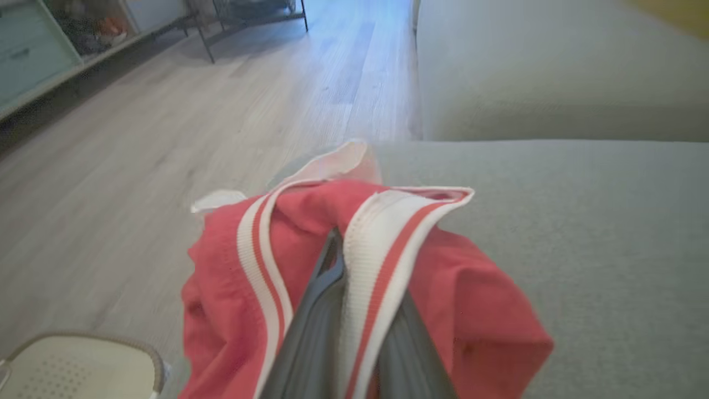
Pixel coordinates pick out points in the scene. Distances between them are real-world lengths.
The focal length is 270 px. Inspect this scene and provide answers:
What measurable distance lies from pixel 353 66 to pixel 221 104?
69.4cm

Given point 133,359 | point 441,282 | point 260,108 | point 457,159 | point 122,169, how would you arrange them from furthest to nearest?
point 260,108, point 122,169, point 133,359, point 457,159, point 441,282

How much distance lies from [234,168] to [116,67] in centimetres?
171.2

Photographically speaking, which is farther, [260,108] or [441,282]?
[260,108]

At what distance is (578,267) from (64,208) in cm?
133.0

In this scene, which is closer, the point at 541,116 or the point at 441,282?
the point at 441,282

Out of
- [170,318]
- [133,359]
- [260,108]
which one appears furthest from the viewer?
[260,108]

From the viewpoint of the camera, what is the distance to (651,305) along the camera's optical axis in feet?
0.50

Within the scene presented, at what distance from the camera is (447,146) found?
0.30 meters

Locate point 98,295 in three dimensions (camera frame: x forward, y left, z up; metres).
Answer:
(0.647, 0.640, -0.210)

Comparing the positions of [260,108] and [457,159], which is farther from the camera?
[260,108]

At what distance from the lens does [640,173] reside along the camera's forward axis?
0.753 ft

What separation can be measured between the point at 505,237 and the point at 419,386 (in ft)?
0.58

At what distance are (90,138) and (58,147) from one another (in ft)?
0.48

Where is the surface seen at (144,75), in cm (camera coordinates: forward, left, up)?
(162.1, 130.0, 84.4)

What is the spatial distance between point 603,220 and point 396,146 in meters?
0.20

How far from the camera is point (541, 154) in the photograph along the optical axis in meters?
0.26

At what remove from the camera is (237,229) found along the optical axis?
4.22 inches

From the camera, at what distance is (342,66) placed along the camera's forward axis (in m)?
1.44

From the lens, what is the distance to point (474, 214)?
8.51 inches

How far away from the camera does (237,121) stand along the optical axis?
1139 mm

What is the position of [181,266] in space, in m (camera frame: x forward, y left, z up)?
(0.683, 0.443, -0.142)

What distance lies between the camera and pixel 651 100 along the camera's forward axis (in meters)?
0.38
